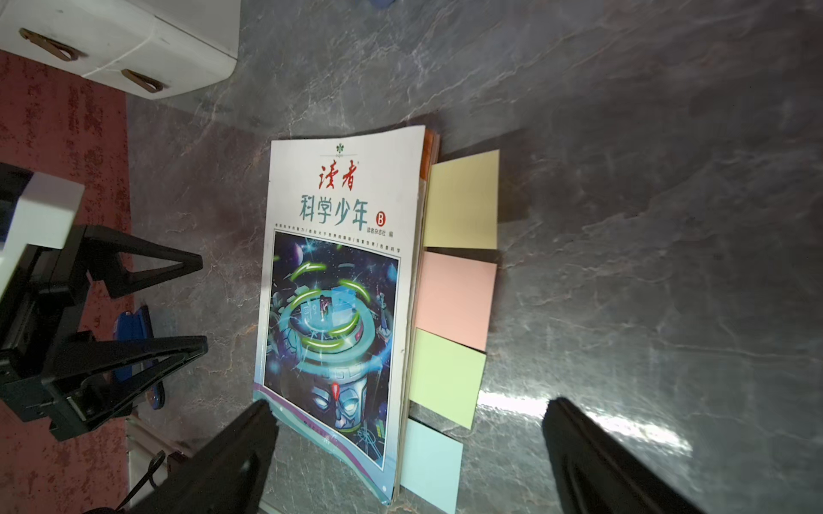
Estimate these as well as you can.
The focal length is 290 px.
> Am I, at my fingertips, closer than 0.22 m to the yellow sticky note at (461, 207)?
yes
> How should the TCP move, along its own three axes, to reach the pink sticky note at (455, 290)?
right: 0.032 m, then down: 0.021 m, then forward: 0.103 m
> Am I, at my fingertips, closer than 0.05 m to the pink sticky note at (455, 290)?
no
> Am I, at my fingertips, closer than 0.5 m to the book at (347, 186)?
yes
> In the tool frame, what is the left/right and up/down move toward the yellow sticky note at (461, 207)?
right: 0.036 m, then up: 0.026 m
